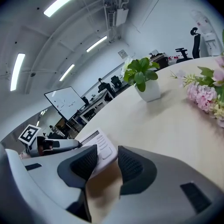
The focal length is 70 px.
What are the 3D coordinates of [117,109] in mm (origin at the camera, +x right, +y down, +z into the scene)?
(29, -13, 345)

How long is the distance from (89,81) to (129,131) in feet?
17.15

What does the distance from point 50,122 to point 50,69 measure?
4749 millimetres

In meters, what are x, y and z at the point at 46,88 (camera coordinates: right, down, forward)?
(-4.371, -1.656, 3.107)

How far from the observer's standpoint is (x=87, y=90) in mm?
4766

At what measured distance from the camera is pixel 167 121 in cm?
12.0

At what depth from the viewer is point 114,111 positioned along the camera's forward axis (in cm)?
35.3

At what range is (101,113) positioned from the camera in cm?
47.9

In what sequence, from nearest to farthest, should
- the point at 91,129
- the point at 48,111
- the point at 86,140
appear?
the point at 86,140
the point at 91,129
the point at 48,111

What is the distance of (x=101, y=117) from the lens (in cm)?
41.1

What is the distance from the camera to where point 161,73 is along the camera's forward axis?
0.33 meters

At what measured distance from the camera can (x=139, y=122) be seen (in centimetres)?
17.5

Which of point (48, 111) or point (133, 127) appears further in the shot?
point (48, 111)

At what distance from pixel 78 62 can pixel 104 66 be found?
181.4 centimetres

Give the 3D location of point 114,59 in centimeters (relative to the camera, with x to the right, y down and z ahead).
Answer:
(26.8, -373.7, 403.1)

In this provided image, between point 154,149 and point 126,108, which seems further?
point 126,108

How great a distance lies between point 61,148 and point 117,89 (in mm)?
4910

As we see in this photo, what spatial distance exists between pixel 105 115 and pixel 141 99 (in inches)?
8.62

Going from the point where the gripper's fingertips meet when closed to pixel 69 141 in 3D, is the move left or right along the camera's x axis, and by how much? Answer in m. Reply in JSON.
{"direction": "left", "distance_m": 0.108}

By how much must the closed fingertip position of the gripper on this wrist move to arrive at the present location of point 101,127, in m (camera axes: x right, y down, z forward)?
(-0.033, 0.017, 0.199)

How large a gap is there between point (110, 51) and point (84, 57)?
73.53 inches

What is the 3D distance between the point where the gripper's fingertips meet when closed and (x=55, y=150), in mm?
137

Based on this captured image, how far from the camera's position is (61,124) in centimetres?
532.0

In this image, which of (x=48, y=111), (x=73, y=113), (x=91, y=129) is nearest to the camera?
(x=91, y=129)

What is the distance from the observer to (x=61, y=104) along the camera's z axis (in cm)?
154.2

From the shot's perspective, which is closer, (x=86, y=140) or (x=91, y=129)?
(x=86, y=140)

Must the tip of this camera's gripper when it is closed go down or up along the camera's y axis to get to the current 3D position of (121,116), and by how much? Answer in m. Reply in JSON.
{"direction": "up", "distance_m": 0.036}
